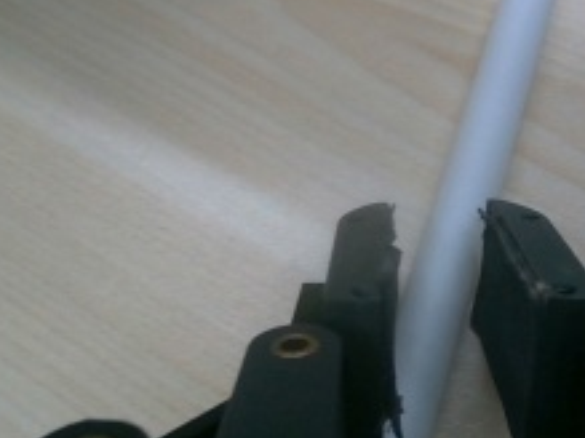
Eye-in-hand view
From this vantage point, how far off is the white tube at x=495, y=116? Answer in centimeters. Leave out the unit.
12

From this vantage point, how far off is the spot at pixel x=506, y=279? Answer in centimeters. Leave out the unit.
8

From this vantage point, how far off is the spot at pixel x=182, y=319? Answer in centimeters. Leave out the unit.
12

From this vantage point, how far off is the spot at pixel x=426, y=311? Answer in centimeters. Leave out the unit.
9

